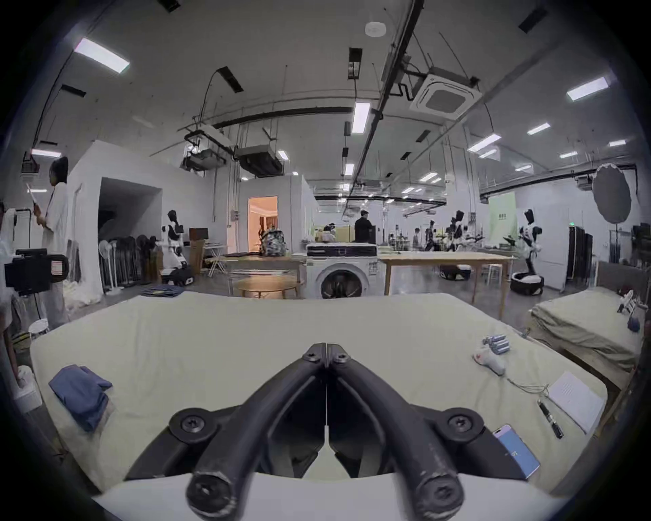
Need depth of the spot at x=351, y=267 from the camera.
I'd estimate 155.5 centimetres.
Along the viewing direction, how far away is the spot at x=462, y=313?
I'd say 75.3 centimetres.
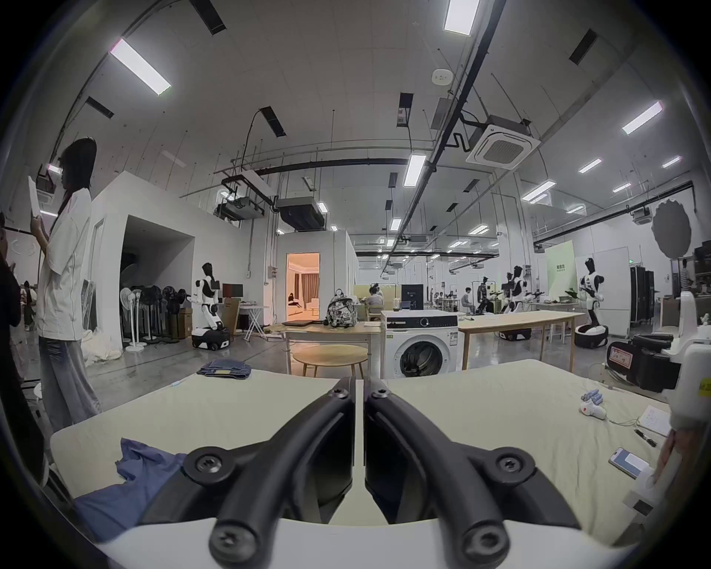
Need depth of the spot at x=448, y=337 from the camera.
I'd estimate 151.1 centimetres.
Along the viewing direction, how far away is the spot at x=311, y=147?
I'd say 518.5 centimetres.
